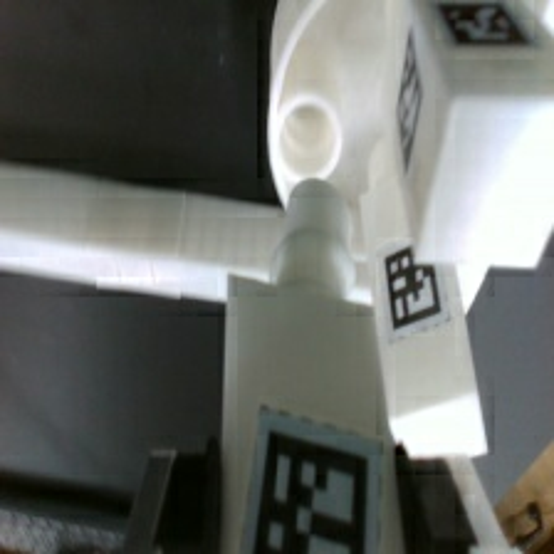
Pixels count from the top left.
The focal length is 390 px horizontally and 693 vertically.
So how far away from us is the seat at (335, 124) in this picture, in cm? No need to be exact. Digits only. 18
Length of the straight line joining pixel (171, 392) and pixel (305, 119), in cm? No need to be exact. Digits only. 23
Between pixel (404, 33) and pixel (275, 174), which is nearer the lens? pixel (404, 33)
How far from the camera would you say the rail at (124, 236) is, in cm? No need to be exact. Digits only. 23
Pixel (152, 270) vs the standing leg at (426, 310): is the first one farther from the camera? True or false? true
